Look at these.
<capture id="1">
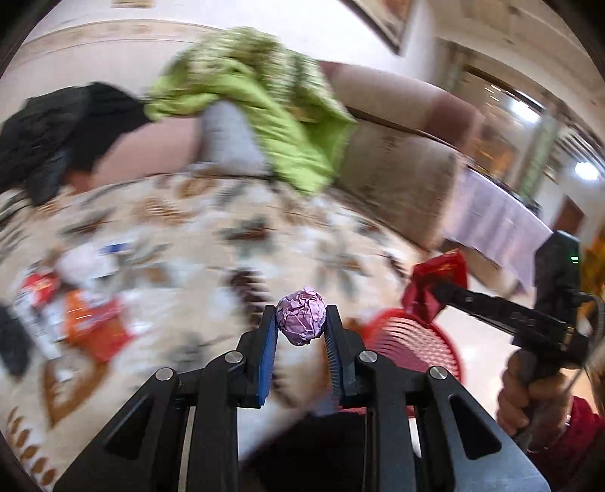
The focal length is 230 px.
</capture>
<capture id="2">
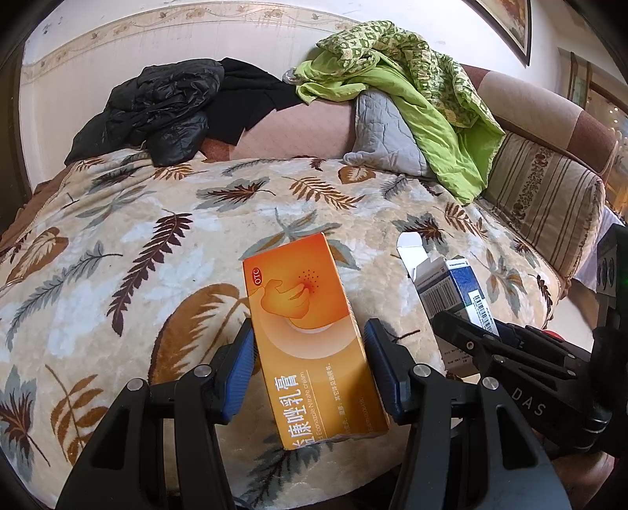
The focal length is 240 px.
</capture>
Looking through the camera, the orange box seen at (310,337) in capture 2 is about 10 centimetres away.
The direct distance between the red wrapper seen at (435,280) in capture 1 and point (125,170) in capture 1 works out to 79 centimetres.
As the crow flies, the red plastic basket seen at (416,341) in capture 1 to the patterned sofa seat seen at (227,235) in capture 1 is 42 centimetres.
